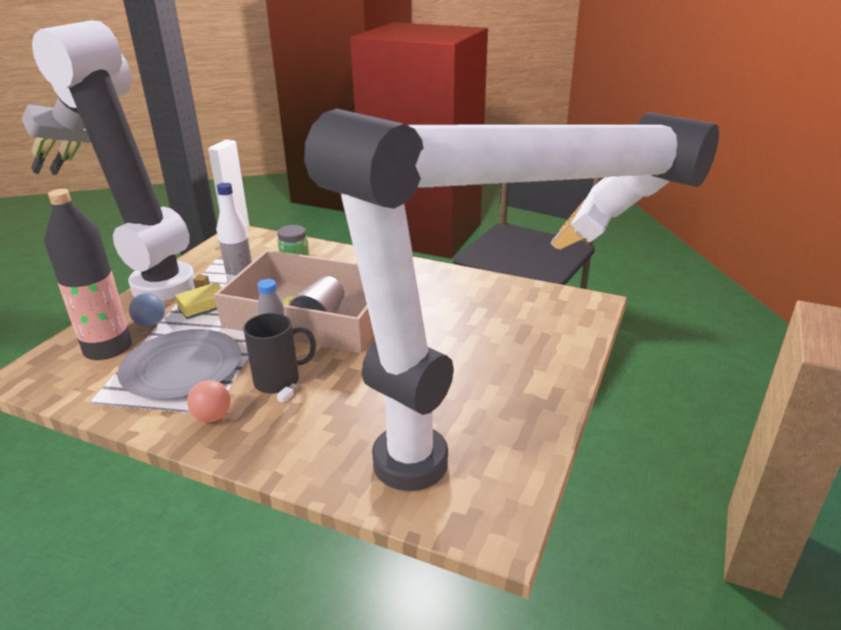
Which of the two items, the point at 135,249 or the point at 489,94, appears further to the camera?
the point at 489,94

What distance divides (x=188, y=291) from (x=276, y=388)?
1.243ft

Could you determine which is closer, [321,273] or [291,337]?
[291,337]

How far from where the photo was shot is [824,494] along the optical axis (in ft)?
5.28

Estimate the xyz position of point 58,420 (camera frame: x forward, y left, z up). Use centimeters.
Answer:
(109.2, 59.2, -17.3)

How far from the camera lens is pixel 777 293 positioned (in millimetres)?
3030

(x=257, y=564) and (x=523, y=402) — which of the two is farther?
(x=257, y=564)

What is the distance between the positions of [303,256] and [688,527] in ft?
4.76

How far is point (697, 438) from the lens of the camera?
7.753ft

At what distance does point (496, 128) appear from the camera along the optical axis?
0.76 m

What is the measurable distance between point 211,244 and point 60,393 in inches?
23.15

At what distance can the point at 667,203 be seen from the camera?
3811 mm

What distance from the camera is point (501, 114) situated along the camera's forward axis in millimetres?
4832

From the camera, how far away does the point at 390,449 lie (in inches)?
37.65

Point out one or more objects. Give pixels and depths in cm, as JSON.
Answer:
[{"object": "ball", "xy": [208, 401], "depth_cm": 104.2}, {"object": "plate", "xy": [178, 363], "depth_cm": 121.2}]

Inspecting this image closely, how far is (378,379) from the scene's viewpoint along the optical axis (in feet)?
2.90

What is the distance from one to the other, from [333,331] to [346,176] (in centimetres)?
59.7

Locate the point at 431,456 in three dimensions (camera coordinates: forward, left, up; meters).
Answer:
(0.960, -0.016, -0.203)
